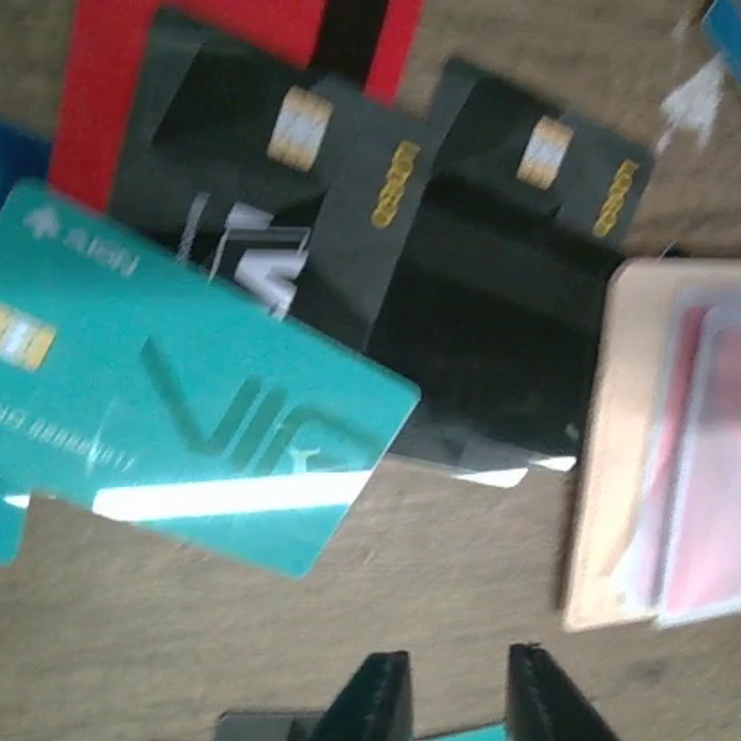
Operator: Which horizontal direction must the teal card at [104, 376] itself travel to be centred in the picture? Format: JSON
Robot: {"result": "right"}
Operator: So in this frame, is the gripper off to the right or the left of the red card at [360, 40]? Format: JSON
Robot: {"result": "right"}
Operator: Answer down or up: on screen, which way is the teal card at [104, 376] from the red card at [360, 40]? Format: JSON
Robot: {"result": "down"}
